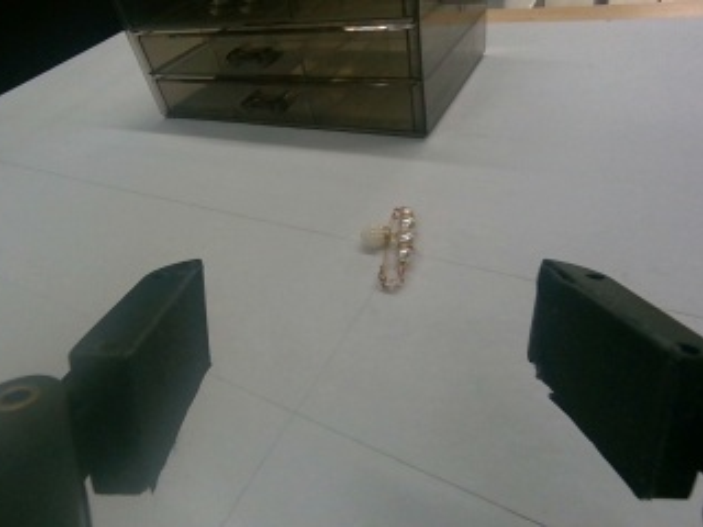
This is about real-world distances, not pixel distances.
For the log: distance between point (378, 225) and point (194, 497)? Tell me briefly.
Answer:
Best guess: 15 cm.
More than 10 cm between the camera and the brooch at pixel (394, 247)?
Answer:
yes
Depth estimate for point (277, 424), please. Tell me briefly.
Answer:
Estimated at 17 cm.
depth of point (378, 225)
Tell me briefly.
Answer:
Somewhere near 24 cm.
